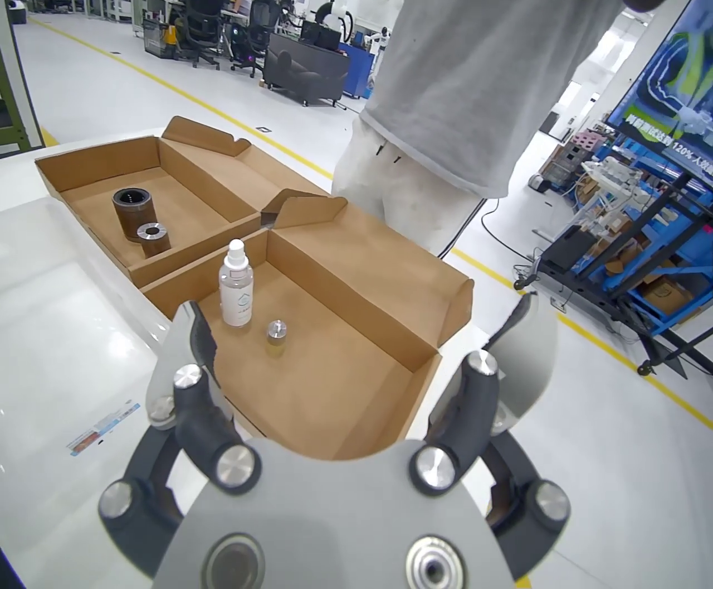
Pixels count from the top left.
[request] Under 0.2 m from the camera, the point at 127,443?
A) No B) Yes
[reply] A) No
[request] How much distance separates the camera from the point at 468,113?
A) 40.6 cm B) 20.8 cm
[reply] A) 40.6 cm
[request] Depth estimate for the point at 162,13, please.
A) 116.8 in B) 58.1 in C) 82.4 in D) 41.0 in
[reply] A) 116.8 in
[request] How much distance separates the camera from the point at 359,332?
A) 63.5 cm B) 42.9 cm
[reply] B) 42.9 cm
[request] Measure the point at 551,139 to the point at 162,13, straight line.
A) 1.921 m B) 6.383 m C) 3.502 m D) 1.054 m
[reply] B) 6.383 m
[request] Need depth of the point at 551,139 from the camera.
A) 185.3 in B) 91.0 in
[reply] A) 185.3 in
